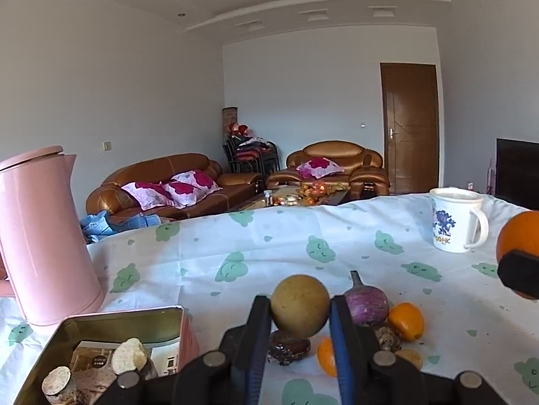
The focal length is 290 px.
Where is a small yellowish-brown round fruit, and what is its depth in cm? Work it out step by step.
Location: (301, 297)
Edge pixels: (300, 274), (300, 338)
Size in pixels = 338 − 274 = 64 px
Real size ≈ 2.6 cm
Depth = focal length × real size ÷ size in pixels = 290 × 2.6 ÷ 64 = 11.8 cm
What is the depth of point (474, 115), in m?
2.687
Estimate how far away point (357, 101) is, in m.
3.984
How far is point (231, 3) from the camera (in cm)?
279.9
